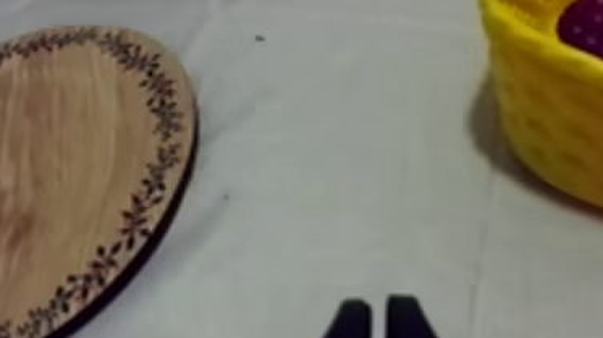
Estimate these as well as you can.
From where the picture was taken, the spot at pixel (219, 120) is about 40 cm away.
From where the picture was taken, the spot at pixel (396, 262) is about 31 cm away.
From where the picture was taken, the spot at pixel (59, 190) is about 37 cm away.
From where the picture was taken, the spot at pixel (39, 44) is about 48 cm away.
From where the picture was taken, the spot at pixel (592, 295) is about 28 cm away.
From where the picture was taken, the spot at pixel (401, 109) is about 38 cm away.
